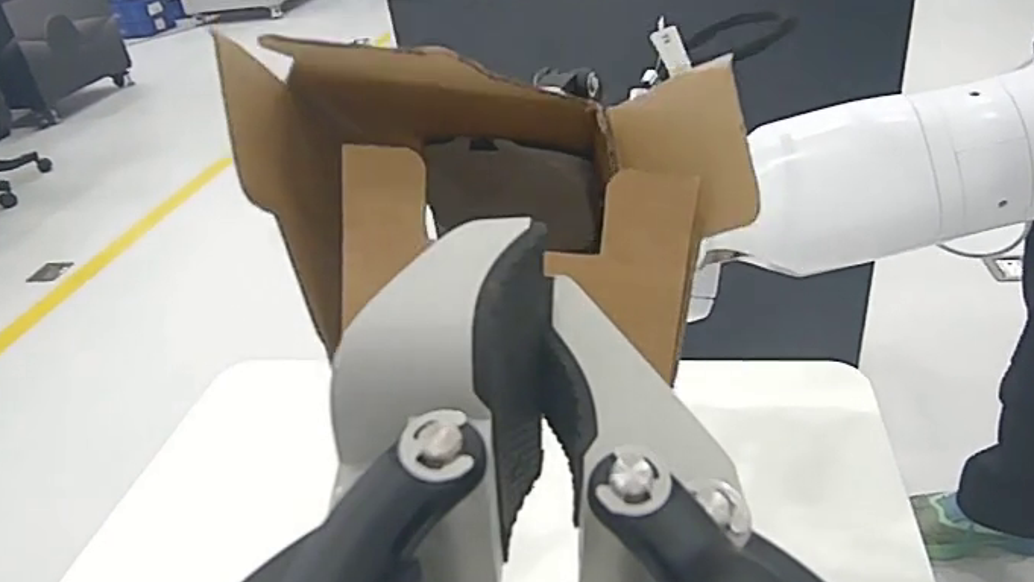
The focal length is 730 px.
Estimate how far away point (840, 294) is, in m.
1.203
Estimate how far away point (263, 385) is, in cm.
68.0
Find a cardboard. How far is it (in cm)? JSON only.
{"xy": [671, 187], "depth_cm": 16.1}
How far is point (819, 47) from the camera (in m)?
0.990
